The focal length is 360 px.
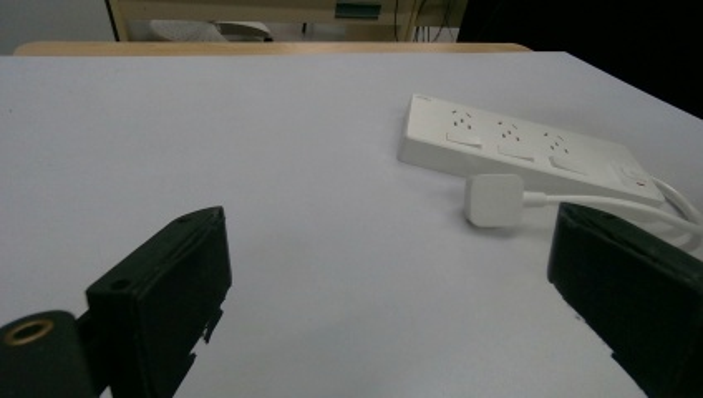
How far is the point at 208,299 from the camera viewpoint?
0.074 meters

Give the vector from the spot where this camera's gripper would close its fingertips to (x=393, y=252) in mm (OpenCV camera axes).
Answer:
(17, 26, 112)

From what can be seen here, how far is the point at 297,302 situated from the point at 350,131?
0.593 ft

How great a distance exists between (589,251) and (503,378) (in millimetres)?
126

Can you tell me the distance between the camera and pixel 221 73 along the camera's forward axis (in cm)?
36.7

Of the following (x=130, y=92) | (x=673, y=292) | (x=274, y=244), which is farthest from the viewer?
(x=130, y=92)

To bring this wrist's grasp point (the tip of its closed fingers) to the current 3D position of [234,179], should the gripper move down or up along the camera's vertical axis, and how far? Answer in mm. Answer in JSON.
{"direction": "up", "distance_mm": 21}

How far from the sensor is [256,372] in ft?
0.523

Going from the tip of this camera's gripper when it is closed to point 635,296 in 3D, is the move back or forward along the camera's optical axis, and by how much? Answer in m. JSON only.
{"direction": "back", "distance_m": 0.045}

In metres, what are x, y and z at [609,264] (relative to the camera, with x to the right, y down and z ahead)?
(0.053, 0.013, 0.074)

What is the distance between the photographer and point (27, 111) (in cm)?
27.0

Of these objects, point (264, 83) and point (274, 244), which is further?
point (264, 83)

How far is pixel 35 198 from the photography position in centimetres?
21.1

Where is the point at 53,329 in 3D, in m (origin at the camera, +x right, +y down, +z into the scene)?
(-0.042, 0.018, 0.051)

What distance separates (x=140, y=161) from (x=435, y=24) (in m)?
1.650

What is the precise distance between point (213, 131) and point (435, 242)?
0.637 feet

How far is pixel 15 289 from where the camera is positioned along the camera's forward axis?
0.169m

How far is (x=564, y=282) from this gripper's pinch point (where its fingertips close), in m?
0.051

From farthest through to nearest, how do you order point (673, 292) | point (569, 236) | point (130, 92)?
point (130, 92) > point (569, 236) > point (673, 292)

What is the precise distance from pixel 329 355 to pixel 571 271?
121 mm

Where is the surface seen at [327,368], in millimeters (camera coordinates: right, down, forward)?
(-11, 78, 166)

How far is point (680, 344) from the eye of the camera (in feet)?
0.201

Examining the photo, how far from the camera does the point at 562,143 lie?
0.324 metres

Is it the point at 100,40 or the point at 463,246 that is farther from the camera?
the point at 100,40

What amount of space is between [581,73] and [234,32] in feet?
6.040

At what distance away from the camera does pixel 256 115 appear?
32.0 centimetres
